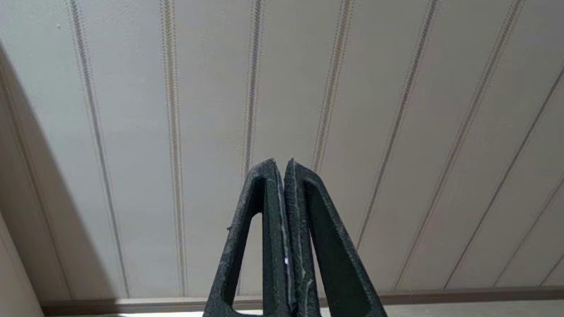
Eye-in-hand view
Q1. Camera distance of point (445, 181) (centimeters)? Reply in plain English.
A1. From the viewpoint of this photo, point (445, 181) is 96.1 cm away.

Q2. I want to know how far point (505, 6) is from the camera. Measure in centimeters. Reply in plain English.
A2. In this image, the depth of point (505, 6) is roughly 73.4 cm.

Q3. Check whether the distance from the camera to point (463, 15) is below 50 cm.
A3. no

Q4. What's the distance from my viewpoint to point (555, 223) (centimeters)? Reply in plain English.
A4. Along the camera's viewing axis, point (555, 223) is 107.9 cm out.

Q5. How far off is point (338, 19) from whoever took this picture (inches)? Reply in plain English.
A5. Point (338, 19) sits 28.3 in from the camera.

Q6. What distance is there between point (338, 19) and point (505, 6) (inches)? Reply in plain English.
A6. The estimated distance from point (505, 6) to point (338, 19) is 9.8 in.

